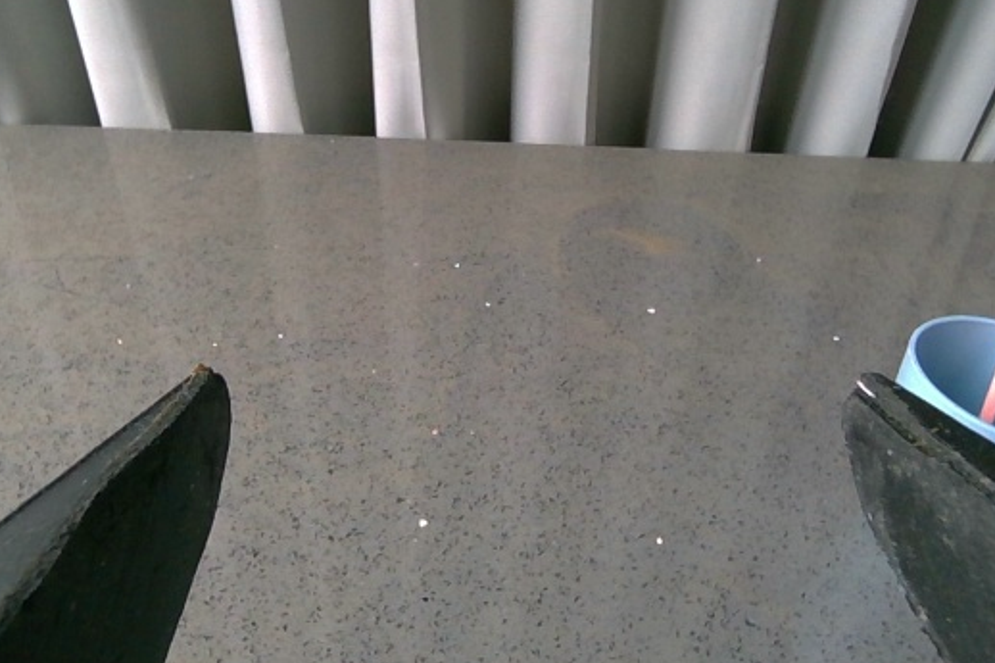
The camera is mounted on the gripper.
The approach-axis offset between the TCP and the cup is 19 centimeters.
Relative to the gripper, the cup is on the right.
